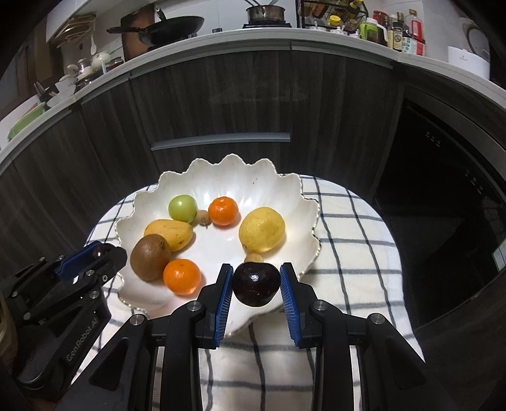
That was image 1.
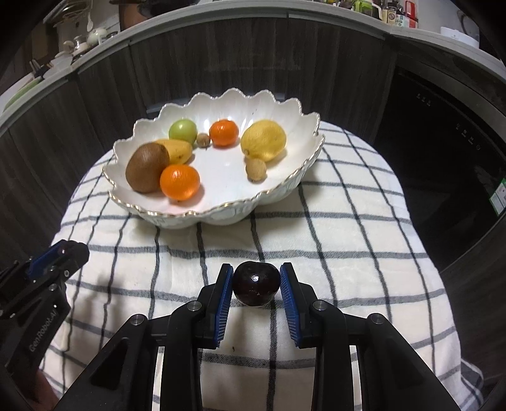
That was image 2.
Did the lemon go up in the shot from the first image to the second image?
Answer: Yes.
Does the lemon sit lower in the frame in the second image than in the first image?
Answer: No.
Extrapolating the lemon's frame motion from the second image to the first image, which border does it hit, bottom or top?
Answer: Bottom.
